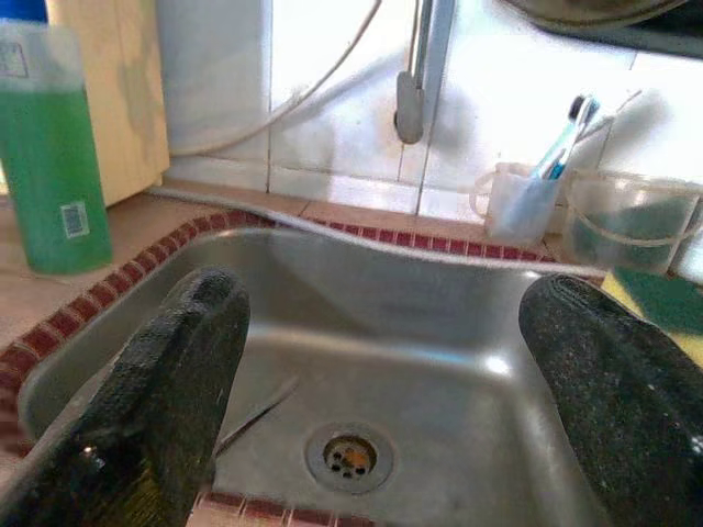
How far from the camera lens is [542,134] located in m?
0.494

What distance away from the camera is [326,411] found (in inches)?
18.20

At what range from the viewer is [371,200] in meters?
0.550

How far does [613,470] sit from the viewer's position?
70 millimetres

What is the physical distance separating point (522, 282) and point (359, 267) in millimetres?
172

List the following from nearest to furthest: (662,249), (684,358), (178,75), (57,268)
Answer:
(684,358) < (57,268) < (662,249) < (178,75)

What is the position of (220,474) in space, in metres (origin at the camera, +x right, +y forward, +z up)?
(-0.114, 0.382, -0.185)

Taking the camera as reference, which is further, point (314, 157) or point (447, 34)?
point (314, 157)

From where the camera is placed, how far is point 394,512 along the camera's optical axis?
1.215ft

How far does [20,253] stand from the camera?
1.194ft

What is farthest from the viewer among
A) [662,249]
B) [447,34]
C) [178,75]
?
[178,75]

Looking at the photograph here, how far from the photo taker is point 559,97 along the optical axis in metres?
0.475

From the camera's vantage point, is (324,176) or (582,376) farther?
(324,176)

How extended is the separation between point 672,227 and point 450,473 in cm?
30.7

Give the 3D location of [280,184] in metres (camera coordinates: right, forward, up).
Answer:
(-0.090, 0.558, 0.098)

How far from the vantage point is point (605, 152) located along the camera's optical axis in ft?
1.616

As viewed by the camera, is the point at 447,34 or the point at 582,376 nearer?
the point at 582,376

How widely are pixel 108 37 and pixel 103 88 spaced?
1.75 inches

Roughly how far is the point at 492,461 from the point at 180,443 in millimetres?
417

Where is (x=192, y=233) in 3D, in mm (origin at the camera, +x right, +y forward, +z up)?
(-161, 446, 30)

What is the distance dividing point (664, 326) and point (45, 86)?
1.519 ft

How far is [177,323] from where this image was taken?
0.073 metres

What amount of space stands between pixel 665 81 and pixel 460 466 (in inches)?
17.57
